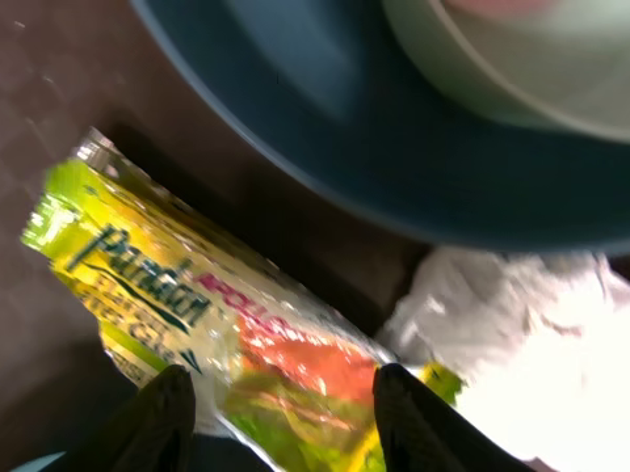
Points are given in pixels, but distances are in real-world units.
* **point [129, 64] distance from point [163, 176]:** 36 mm
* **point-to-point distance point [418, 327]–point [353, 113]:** 69 mm
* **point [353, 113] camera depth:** 134 mm
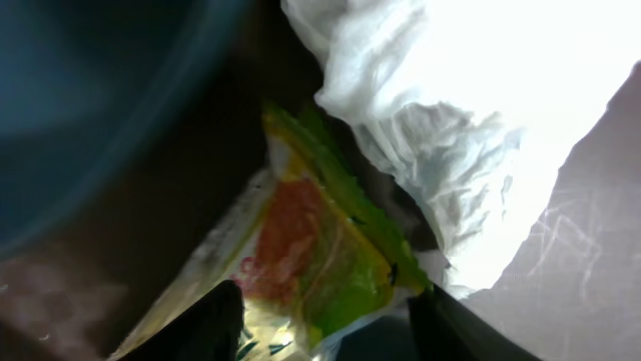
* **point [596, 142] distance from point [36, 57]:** 158 mm
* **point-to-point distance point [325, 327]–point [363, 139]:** 55 mm
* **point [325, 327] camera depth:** 95 mm
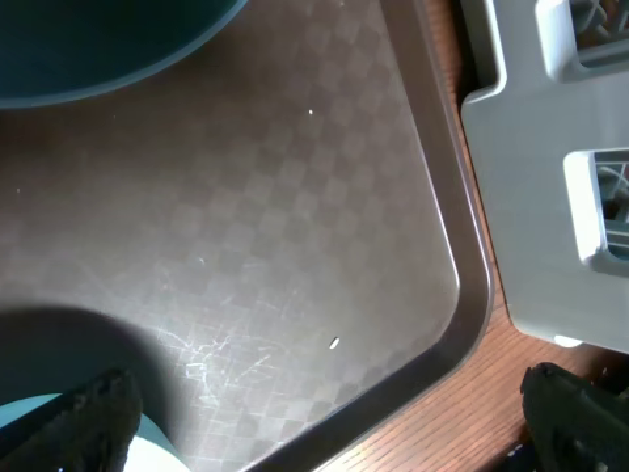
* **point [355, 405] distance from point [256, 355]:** 68 mm
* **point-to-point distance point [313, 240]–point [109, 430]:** 138 mm
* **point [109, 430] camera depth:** 87 mm
